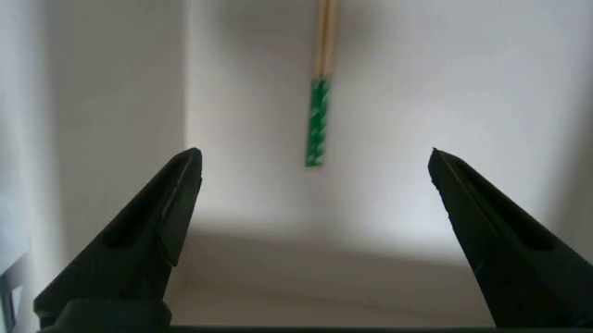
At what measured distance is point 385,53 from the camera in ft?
0.741

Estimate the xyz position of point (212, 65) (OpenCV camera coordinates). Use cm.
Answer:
(-6.4, -7.9, 23.5)

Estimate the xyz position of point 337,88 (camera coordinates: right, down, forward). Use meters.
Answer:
(0.033, -0.061, 0.238)

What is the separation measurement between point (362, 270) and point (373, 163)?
109mm

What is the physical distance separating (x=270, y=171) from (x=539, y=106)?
211 mm

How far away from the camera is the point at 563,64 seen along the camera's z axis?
21.1cm

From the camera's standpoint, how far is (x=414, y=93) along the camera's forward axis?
0.760ft

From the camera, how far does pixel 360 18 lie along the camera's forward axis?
0.720 feet

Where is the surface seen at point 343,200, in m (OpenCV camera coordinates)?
(0.042, 0.030, 0.265)

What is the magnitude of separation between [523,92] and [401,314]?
0.214 meters

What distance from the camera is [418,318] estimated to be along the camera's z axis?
277mm

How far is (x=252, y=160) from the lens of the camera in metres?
0.263

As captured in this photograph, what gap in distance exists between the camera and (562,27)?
0.674ft

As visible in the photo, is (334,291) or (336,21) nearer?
(336,21)

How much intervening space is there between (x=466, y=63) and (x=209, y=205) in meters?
0.243

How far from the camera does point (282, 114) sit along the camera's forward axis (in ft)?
0.805

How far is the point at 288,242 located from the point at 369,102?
0.484 feet

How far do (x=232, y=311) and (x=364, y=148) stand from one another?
0.597 feet

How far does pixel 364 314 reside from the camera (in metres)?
0.275
